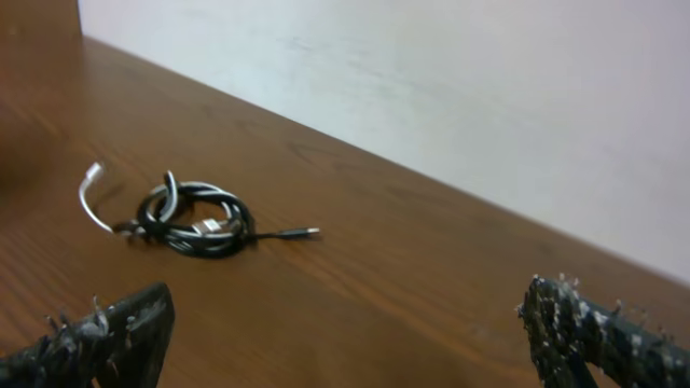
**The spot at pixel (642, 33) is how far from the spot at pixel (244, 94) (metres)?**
approximately 0.652 metres

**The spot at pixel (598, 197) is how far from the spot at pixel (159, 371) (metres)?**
approximately 0.618 metres

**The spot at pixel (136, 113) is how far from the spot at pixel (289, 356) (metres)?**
approximately 0.491 metres

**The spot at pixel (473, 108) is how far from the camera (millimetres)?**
approximately 553 millimetres

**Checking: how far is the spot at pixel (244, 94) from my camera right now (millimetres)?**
approximately 729 millimetres

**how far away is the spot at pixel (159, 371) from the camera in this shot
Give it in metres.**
approximately 0.086 metres

